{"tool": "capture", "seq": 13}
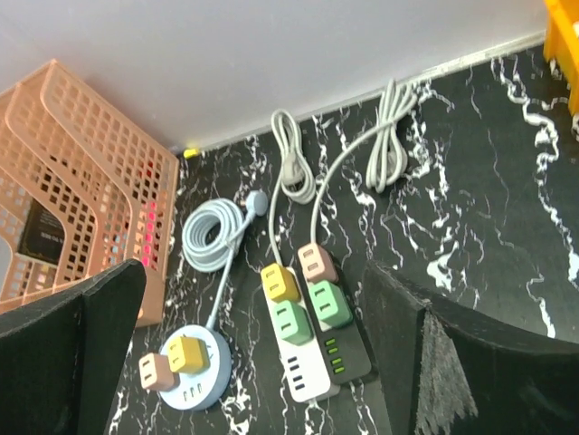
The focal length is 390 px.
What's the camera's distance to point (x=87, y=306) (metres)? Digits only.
0.101
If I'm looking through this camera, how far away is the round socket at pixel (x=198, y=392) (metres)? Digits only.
0.493
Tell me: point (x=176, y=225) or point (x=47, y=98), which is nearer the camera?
point (x=47, y=98)
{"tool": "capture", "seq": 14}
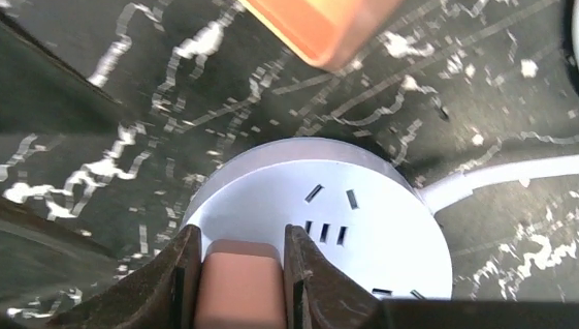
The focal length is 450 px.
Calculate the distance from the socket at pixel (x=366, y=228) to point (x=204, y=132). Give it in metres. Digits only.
0.119
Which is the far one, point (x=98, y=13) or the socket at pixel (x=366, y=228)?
point (x=98, y=13)
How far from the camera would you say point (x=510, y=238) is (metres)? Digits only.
0.209
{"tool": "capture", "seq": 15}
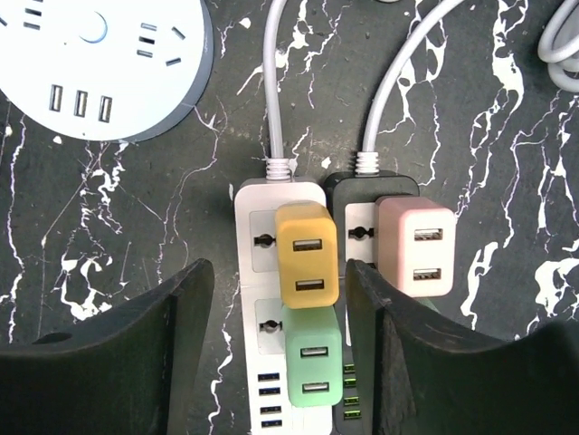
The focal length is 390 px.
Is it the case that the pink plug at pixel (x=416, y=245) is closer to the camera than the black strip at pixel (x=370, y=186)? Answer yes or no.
Yes.
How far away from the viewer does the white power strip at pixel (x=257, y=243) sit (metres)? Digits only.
0.211
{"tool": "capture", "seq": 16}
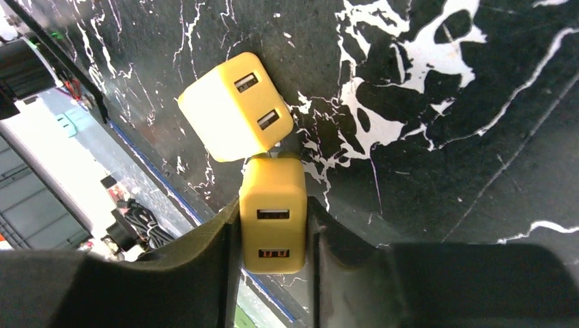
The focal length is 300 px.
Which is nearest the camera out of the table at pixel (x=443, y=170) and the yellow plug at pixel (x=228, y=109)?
table
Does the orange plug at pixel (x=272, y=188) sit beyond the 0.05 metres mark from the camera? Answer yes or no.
Yes.
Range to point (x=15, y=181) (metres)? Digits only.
1.916
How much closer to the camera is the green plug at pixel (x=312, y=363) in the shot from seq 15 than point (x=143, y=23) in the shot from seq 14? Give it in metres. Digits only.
0.068
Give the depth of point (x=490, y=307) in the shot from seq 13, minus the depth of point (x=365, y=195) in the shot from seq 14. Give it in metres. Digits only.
0.264
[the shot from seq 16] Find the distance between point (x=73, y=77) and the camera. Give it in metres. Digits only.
0.374
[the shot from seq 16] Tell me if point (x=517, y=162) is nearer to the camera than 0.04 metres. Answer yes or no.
No.
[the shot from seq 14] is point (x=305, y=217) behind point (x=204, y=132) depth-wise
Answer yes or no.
No.
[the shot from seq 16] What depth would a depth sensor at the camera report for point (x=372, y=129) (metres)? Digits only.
0.112
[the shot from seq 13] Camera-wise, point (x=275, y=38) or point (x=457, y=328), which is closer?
point (x=457, y=328)
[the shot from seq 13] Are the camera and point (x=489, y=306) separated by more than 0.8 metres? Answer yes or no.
No.
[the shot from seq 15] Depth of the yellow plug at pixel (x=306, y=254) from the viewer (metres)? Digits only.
0.167
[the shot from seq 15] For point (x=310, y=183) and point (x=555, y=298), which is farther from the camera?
point (x=555, y=298)
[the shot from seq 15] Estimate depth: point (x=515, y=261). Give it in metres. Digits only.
0.254
